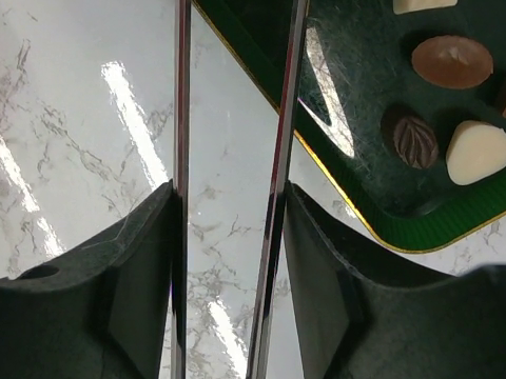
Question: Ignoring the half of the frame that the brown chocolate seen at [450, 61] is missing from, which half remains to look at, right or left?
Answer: right

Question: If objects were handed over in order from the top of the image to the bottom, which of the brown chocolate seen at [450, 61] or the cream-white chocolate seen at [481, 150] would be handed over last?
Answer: the cream-white chocolate

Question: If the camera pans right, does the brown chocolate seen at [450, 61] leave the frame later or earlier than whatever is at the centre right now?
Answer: later

